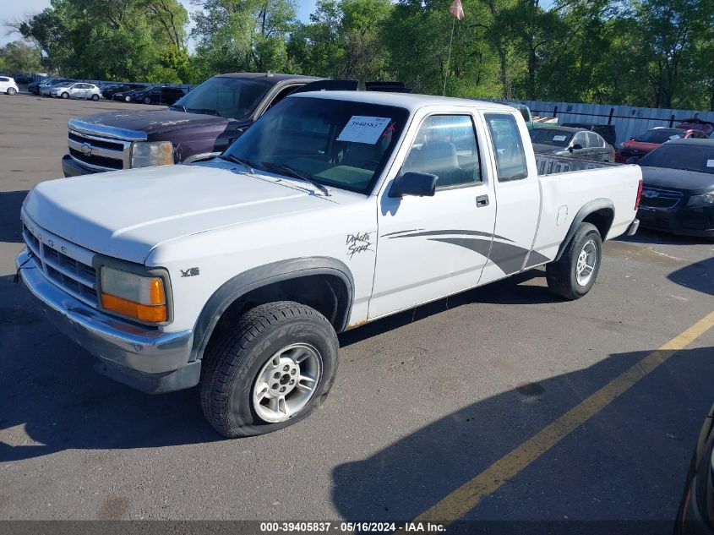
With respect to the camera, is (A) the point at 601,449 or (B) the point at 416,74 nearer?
(A) the point at 601,449

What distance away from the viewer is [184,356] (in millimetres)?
3004

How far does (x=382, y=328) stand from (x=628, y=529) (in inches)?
102

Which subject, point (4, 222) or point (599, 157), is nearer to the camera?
point (4, 222)

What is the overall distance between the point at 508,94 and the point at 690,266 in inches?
1678

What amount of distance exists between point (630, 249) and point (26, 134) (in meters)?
17.3

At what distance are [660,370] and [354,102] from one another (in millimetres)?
3163

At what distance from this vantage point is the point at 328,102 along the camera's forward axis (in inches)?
181

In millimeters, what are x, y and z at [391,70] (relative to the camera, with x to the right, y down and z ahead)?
(2635, -14977, 45719)

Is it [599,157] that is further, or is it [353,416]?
[599,157]

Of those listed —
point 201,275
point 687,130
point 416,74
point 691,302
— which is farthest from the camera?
point 416,74

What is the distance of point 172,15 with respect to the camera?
67188 millimetres

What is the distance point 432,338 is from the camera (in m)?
5.05

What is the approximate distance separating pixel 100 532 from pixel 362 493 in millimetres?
1240

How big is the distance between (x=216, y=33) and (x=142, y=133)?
53307 mm

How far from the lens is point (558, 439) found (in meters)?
3.68

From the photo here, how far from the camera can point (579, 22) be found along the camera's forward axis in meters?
40.4

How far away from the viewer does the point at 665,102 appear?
127 ft

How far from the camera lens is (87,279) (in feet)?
10.2

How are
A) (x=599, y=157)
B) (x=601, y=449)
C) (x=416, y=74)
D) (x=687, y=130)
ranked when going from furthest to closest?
(x=416, y=74)
(x=687, y=130)
(x=599, y=157)
(x=601, y=449)

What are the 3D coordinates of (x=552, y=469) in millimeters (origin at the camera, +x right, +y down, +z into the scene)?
(1097, 1135, 3377)

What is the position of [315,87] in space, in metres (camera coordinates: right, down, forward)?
(-0.57, -2.48, 8.27)

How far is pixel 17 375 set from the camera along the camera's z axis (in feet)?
13.0
